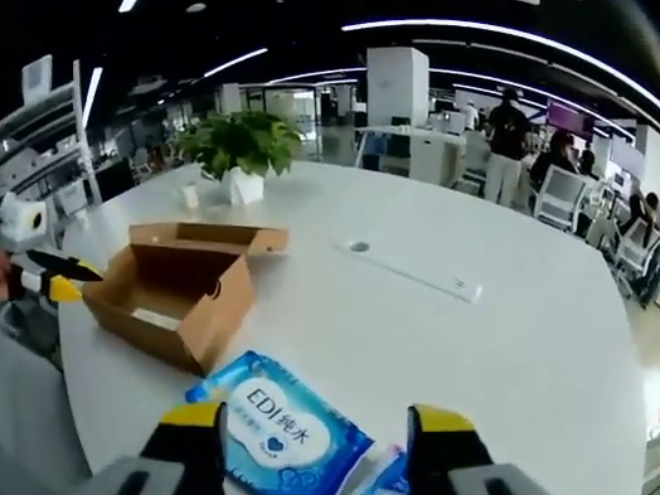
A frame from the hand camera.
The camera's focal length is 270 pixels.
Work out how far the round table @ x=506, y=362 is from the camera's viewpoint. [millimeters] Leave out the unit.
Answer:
279
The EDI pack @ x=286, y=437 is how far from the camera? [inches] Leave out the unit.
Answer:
7.3
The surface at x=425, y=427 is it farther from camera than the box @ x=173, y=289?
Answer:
No
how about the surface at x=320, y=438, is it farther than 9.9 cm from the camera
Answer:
Yes
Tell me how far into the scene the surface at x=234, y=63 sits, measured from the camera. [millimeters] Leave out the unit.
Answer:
4495
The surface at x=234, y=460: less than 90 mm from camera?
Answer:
No
